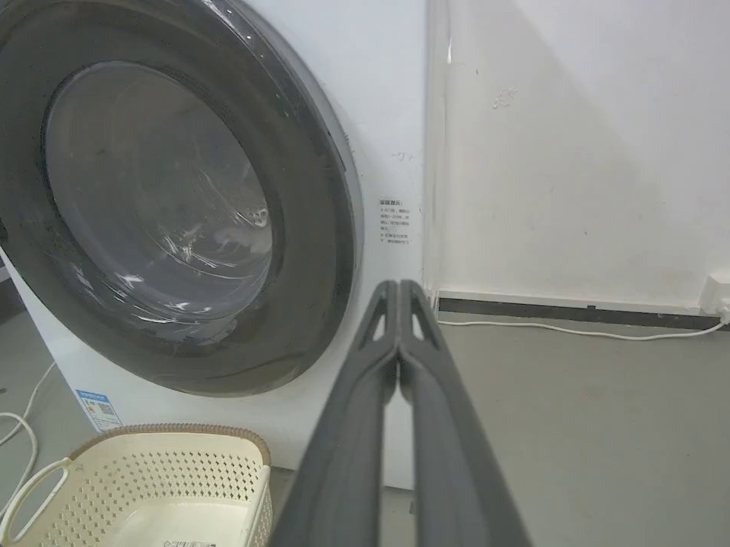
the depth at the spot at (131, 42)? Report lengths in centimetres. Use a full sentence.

The distance from the camera to the spot at (131, 42) is 33.6 centimetres.

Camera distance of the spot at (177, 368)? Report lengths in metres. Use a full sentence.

The depth of the spot at (177, 368) is 0.490 metres.

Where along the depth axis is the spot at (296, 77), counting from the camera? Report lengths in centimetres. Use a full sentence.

The spot at (296, 77) lies at roughly 30.1 centimetres from the camera.

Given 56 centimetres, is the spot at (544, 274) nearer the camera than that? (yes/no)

no

